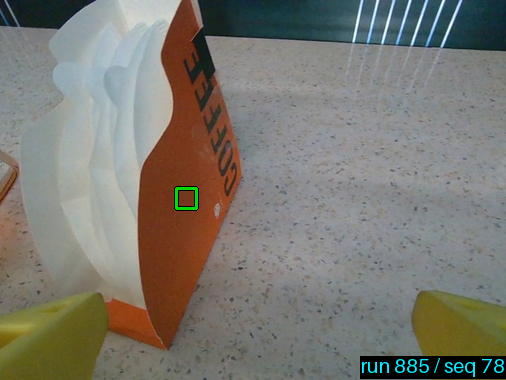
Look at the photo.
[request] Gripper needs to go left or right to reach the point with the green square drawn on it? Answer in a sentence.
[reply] To grasp the point with the green square drawn on it, the jaws have to slide left.
